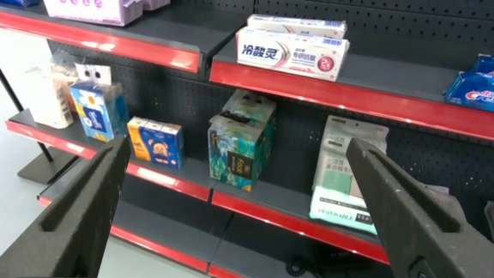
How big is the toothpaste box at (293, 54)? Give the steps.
Actual size ≈ 18.4 cm
Endpoints: (237, 47), (342, 60)
Apparent size = √((342 - 237)² + (60 - 47)²) = 106 px
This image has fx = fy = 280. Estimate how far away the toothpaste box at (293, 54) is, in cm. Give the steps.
Depth = focal length × actual size / apparent size = 280 × 18.4 / 106 = 48.6 cm
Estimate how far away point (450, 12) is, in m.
0.594
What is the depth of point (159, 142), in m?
0.819
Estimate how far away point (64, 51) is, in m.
0.970
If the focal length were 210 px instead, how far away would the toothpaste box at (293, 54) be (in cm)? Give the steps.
Depth = focal length × actual size / apparent size = 210 × 18.4 / 106 = 36.5 cm
